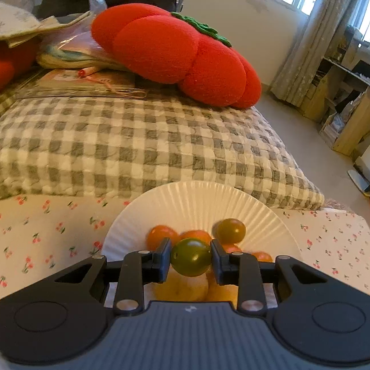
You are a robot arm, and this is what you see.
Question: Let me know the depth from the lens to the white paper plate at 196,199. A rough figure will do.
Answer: 9 inches

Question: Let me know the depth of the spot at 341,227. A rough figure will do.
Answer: 13 inches

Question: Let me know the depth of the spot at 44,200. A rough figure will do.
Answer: 9 inches

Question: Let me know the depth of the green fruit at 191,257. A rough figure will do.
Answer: 5 inches

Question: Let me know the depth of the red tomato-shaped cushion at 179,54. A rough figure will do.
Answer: 10 inches

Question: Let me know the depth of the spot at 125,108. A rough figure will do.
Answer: 11 inches

